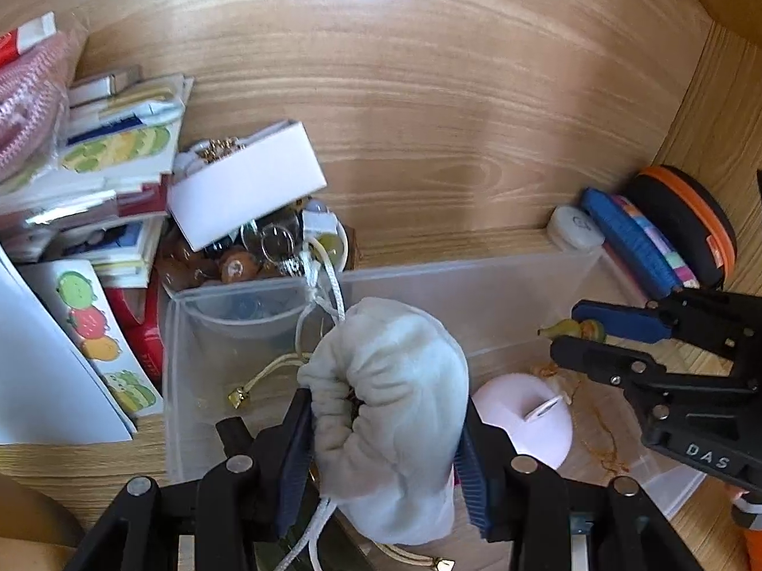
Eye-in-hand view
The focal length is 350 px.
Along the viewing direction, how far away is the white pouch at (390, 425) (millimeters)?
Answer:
88 millimeters.
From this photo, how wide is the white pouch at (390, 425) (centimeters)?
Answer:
4 centimeters.
